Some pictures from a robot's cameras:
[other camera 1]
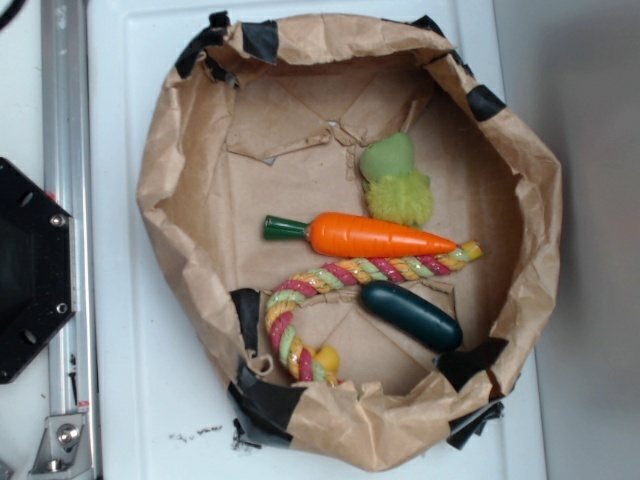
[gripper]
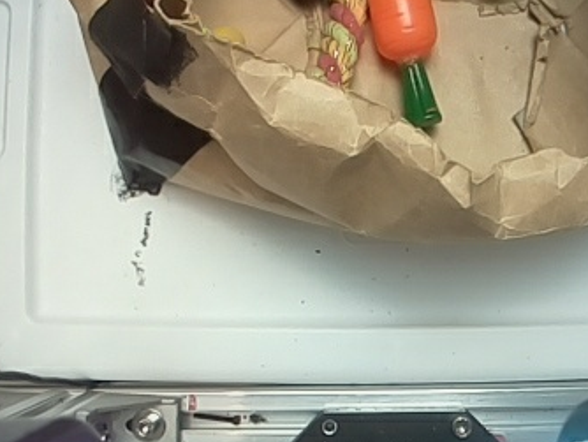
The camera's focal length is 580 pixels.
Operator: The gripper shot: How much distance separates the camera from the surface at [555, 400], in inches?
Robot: 9.8 inches
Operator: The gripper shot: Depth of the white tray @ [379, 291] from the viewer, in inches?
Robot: 10.0 inches
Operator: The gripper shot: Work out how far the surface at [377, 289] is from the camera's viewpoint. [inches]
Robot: 10.0 inches
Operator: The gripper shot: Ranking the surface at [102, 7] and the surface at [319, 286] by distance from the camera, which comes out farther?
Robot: The surface at [319, 286]
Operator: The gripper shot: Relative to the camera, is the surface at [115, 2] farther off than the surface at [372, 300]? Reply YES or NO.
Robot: NO
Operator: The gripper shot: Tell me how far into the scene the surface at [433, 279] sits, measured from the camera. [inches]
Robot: 10.0 inches
